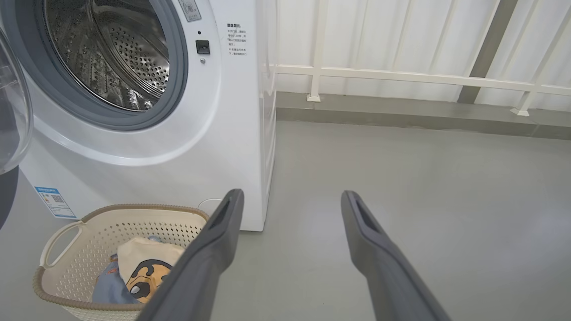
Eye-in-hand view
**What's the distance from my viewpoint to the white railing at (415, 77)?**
114.9 centimetres

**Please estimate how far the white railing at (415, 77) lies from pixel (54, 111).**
129.4 centimetres

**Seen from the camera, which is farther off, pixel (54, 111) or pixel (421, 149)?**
pixel (421, 149)

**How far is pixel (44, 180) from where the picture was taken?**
55.9 centimetres

